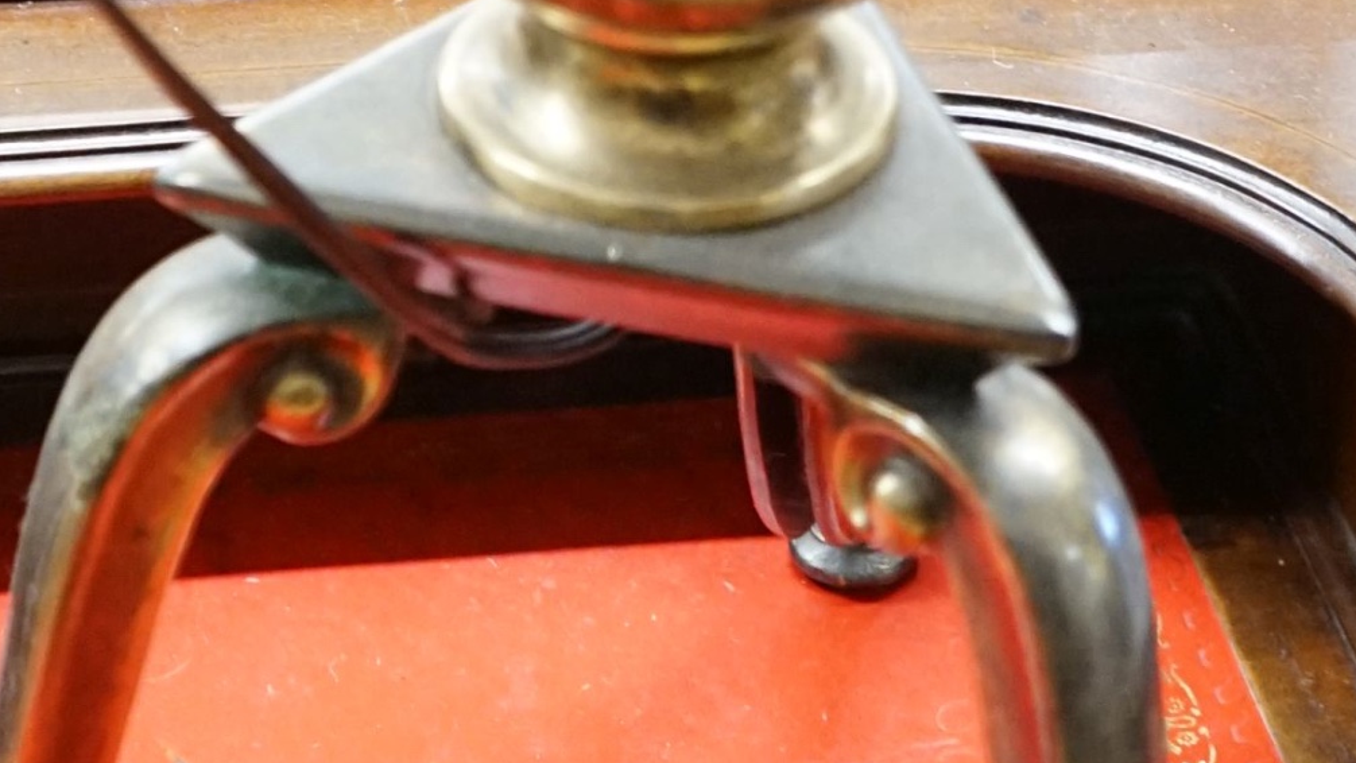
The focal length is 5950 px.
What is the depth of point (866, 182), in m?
0.969
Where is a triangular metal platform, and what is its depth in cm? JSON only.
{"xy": [671, 285], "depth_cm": 95.7}
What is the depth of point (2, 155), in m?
1.107
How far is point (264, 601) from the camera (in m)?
1.140
